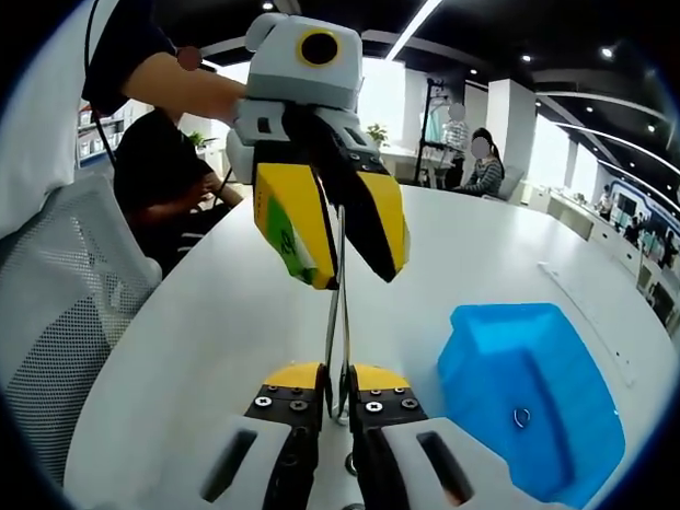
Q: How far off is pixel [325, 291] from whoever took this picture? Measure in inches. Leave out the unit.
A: 8.8
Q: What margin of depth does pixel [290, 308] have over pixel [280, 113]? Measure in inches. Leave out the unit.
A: 3.4
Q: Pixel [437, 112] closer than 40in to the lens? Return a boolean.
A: false
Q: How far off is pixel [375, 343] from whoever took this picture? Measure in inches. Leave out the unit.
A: 6.8
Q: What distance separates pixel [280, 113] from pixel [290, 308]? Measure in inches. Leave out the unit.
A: 6.2
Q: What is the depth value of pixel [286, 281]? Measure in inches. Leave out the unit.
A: 9.2
